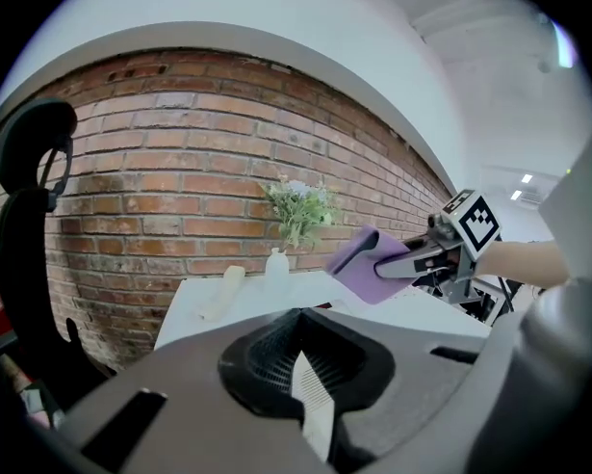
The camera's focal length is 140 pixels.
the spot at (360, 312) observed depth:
34.1 centimetres.
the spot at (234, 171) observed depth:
36.4 centimetres.
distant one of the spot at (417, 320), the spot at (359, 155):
The spot at (359, 155).
